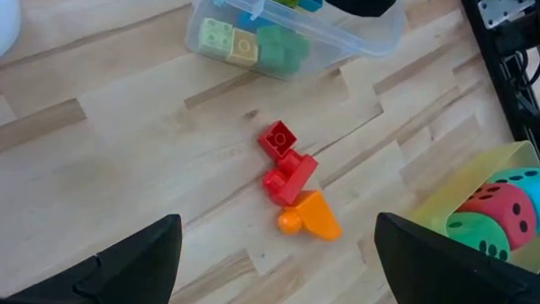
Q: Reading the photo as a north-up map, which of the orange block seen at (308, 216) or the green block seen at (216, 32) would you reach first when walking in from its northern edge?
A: the green block
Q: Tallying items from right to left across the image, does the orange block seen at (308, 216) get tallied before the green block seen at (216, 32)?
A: yes
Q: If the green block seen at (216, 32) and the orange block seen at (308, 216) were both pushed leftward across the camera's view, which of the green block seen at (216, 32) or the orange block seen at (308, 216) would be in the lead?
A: the green block
